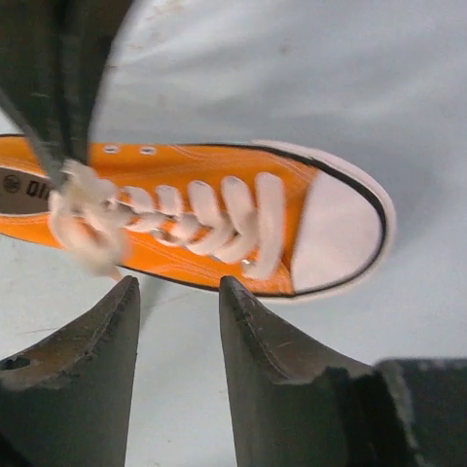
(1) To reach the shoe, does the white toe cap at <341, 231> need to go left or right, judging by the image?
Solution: left
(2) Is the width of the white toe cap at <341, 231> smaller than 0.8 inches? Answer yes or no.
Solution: No.
